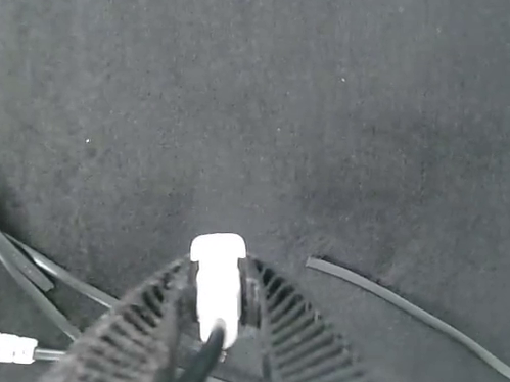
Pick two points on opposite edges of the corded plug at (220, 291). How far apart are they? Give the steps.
Actual size ≈ 1.2 cm
Opposite edges: (196, 291), (241, 291)
Size in pixels = 241 − 196 = 45 px
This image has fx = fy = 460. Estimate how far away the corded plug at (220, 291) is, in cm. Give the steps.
Distance from the camera = focal length × actual size ÷ size in pixels = 460 × 1.2 ÷ 45 = 12.3 cm
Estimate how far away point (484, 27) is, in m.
0.195
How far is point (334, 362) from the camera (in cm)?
9.0
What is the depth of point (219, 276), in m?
0.122
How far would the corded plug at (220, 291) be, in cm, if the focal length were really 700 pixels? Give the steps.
Distance from the camera = focal length × actual size ÷ size in pixels = 700 × 1.2 ÷ 45 = 18.7 cm
